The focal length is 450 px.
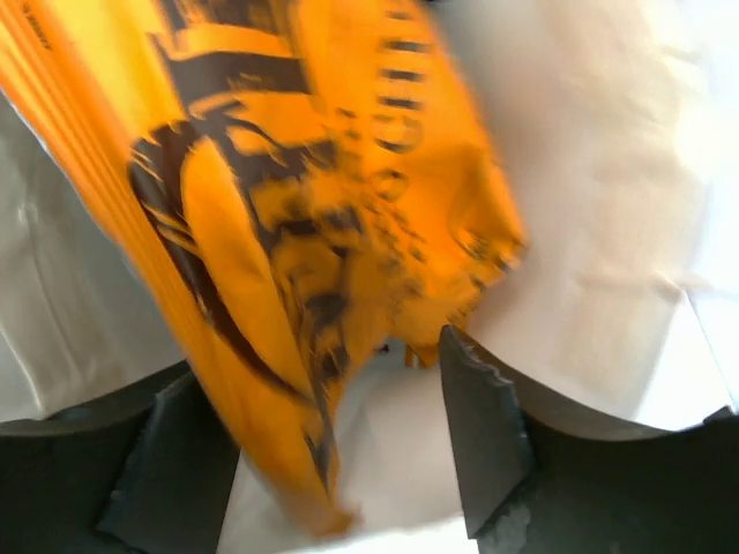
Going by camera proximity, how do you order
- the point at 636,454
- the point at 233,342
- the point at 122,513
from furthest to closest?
the point at 233,342 → the point at 122,513 → the point at 636,454

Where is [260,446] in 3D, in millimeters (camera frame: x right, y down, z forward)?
(-24, 35, 97)

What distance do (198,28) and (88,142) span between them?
30mm

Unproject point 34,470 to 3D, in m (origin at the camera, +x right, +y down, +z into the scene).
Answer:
(-0.039, 0.021, 0.051)

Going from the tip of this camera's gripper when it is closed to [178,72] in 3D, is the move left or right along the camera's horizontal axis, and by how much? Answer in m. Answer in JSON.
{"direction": "left", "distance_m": 0.028}

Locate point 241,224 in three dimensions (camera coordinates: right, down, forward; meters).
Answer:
(-0.024, -0.011, 0.086)

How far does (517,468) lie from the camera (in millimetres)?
75

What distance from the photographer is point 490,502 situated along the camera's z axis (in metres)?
0.09

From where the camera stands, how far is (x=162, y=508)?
0.08m

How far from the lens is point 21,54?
0.07 meters

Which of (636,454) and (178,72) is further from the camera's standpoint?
(178,72)

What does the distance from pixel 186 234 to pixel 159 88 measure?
2.6cm

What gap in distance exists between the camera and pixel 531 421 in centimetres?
7.3

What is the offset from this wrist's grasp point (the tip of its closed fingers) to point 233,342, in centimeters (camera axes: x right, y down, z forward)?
(-2.1, -0.5, -5.9)

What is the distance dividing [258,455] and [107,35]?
3.32 inches

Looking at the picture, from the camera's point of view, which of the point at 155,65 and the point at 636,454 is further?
the point at 155,65

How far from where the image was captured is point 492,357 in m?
0.11

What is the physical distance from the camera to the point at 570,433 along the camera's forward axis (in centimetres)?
6.2

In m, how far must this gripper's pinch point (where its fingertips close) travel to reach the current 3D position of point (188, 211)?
0.08

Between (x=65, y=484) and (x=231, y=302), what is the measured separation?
40mm

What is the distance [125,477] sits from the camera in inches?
2.65

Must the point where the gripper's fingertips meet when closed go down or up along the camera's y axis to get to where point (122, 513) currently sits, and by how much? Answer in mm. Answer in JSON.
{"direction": "down", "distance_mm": 19}

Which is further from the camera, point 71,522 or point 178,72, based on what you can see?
point 178,72

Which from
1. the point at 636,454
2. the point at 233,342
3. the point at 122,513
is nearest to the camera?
the point at 636,454

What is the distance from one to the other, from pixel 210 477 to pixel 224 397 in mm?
25

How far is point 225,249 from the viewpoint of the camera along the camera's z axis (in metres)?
0.09

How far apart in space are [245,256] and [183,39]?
1.62 inches
